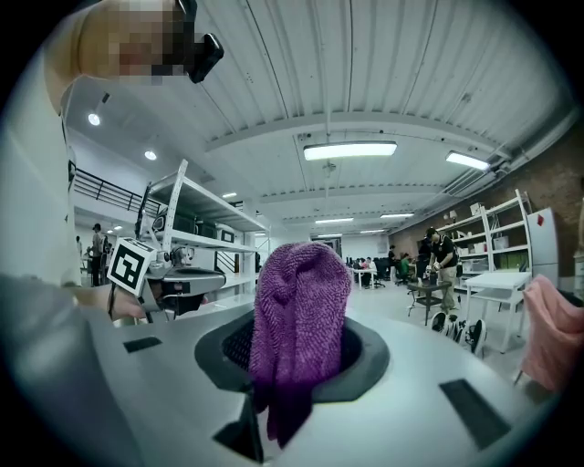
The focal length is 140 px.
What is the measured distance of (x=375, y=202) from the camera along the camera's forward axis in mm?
3891

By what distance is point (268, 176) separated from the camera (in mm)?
2676

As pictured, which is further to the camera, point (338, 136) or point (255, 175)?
point (255, 175)

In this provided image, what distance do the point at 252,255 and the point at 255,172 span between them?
5.457 feet

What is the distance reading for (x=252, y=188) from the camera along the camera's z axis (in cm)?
305.2

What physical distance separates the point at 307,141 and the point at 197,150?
1611 millimetres

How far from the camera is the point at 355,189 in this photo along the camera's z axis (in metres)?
3.064

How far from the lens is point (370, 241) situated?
5971 mm

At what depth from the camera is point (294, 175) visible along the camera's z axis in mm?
2675

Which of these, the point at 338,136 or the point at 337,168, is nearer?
the point at 338,136

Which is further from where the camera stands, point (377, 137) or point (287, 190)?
point (287, 190)

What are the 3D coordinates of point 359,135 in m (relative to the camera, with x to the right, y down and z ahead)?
(0.927, -1.388, 1.618)

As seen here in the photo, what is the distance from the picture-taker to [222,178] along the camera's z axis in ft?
7.329

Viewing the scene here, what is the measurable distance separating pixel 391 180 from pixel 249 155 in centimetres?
306.6

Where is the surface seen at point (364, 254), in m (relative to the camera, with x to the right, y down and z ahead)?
(3.265, 1.028, 5.936)

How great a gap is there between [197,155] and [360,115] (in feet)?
7.409

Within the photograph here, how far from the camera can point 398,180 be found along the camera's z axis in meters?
2.662
